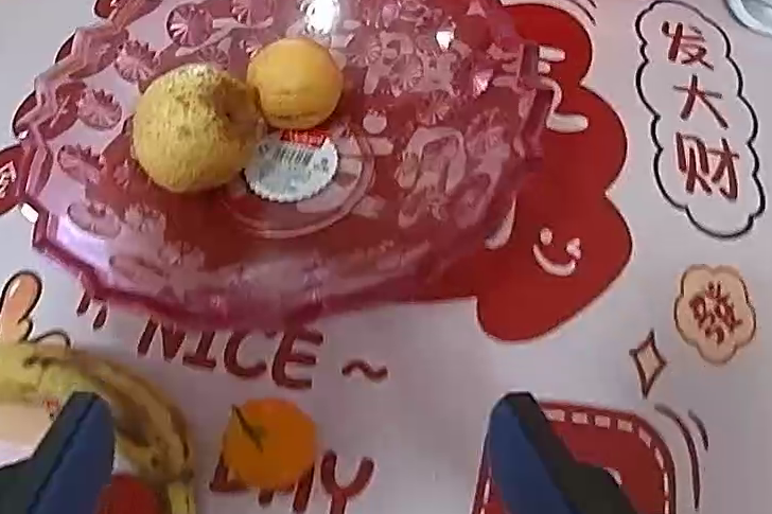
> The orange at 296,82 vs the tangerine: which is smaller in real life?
The tangerine.
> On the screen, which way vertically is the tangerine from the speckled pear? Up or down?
Down.
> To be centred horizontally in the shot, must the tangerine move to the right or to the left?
Right.
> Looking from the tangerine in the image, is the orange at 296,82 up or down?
Up.
